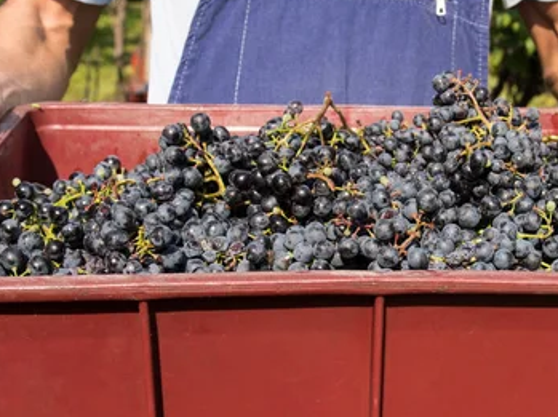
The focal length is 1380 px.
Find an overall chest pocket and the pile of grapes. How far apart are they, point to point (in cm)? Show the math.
Overall chest pocket: at (346, 34), depth ≈ 116.3 cm
Pile of grapes: at (355, 202), depth ≈ 88.3 cm
Difference in the image plane ≈ 14.3 cm
Depth difference = 116.3 - 88.3 = 28.0 cm
Distance = √(difference in the image plane² + depth difference²) = √(14.3² + 28.0²) = 31.4 cm
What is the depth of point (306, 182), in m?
0.912
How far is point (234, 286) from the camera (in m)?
0.781
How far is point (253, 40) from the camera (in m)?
1.151
